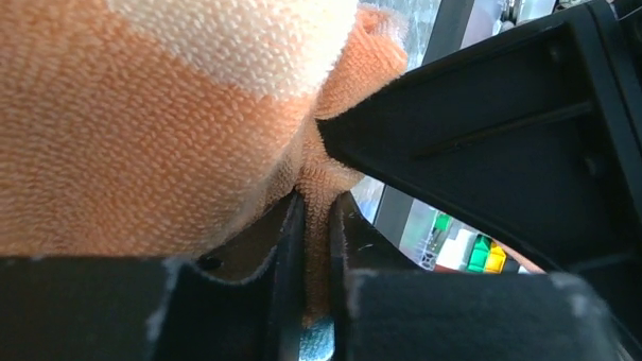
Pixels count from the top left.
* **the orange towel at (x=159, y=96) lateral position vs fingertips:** Left: 2.3 cm
